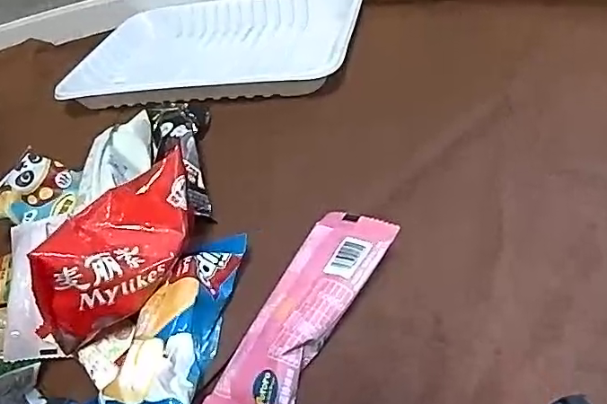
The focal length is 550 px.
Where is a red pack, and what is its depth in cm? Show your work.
Pixel: (115, 250)
Opposite edges: (85, 208), (147, 298)
Apparent size = sqrt((147 - 85)^2 + (298 - 208)^2) = 109 px
True size ≈ 5.5 cm
Depth = focal length * true size / apparent size = 550 * 5.5 / 109 = 27.8 cm
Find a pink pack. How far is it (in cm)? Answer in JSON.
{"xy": [255, 392], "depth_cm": 24.8}
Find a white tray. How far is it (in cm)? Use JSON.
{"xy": [269, 44], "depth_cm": 54.6}
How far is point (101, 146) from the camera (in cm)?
37.0
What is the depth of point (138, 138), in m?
0.40
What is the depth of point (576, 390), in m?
0.23
